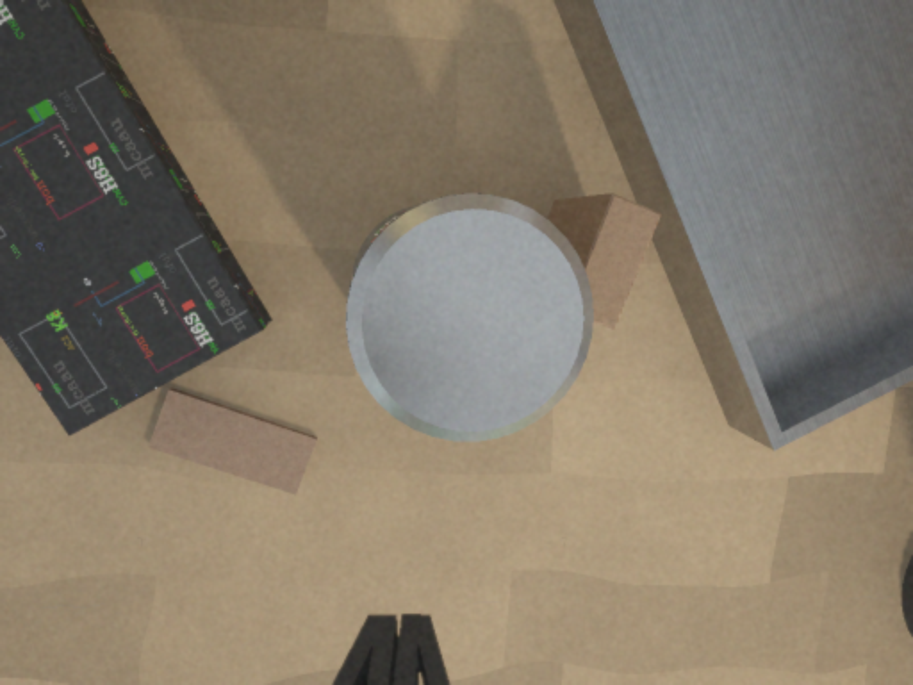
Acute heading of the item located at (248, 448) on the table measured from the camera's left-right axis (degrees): 22°
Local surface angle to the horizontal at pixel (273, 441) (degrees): 0°
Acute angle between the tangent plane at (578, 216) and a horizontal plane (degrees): 90°
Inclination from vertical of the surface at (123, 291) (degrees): 90°
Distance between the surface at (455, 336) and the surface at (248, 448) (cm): 15.2 centimeters
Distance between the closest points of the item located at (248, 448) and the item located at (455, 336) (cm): 4.8 centimeters
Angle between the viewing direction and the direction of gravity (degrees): 12°
